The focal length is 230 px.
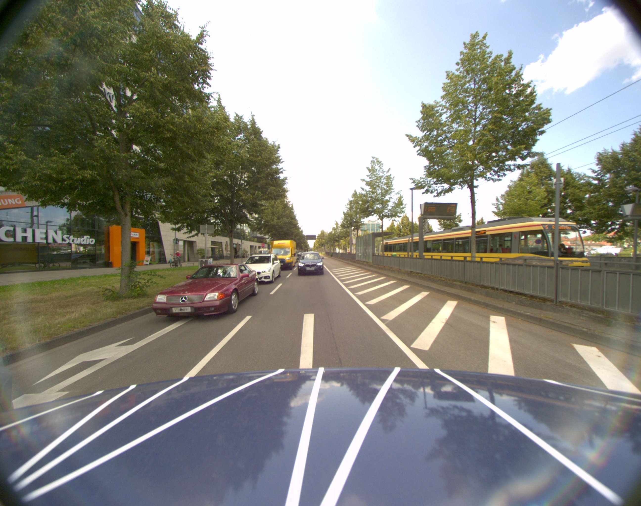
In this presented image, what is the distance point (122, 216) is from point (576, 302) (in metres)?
11.8

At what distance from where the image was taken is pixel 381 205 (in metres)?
16.6

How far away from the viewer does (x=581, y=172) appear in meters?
25.5

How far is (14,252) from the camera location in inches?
990

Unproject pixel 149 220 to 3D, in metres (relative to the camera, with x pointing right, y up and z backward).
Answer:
(-7.40, 1.50, -9.69)

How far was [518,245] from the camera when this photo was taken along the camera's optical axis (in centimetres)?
1280

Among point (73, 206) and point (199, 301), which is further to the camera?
point (73, 206)

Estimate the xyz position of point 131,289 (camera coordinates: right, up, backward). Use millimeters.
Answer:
(-6362, -1146, -7546)

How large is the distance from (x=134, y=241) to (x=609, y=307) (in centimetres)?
3174

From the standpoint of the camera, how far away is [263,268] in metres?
11.9

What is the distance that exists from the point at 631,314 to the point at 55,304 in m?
13.8

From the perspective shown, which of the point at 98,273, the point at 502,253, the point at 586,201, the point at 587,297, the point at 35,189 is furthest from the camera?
the point at 586,201

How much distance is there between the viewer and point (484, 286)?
6.72 m

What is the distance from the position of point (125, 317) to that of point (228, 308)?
2732 millimetres

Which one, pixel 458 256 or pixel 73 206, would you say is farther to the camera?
pixel 458 256

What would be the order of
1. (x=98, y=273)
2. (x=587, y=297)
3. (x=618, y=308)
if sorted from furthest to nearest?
1. (x=98, y=273)
2. (x=587, y=297)
3. (x=618, y=308)

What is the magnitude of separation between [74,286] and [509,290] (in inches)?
661

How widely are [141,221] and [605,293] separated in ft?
45.7

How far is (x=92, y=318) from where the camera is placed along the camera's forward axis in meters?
5.69

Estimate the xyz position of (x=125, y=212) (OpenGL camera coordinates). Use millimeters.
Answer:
(-6236, 1370, -7151)

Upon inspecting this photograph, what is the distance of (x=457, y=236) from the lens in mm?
18171

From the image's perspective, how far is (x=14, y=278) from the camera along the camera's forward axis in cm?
1315

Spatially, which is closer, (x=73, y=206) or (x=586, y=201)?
(x=73, y=206)
